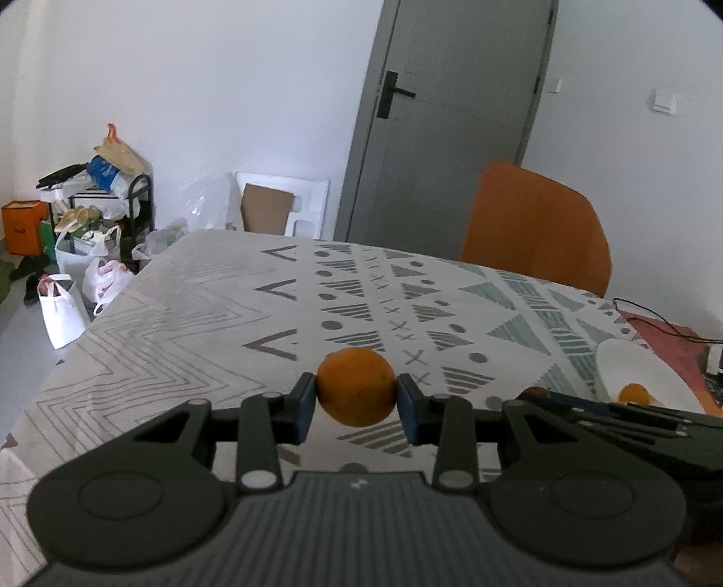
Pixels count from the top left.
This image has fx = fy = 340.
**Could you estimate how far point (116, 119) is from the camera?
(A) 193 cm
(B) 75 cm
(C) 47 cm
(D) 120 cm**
(D) 120 cm

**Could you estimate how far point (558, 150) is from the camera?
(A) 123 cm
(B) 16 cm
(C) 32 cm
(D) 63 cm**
(A) 123 cm

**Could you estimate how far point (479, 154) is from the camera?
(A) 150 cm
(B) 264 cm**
(A) 150 cm

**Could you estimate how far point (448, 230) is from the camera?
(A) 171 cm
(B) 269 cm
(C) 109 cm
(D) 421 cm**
(A) 171 cm

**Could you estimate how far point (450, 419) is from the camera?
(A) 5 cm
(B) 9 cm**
(B) 9 cm

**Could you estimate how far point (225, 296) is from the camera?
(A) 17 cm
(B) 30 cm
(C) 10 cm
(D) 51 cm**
(B) 30 cm

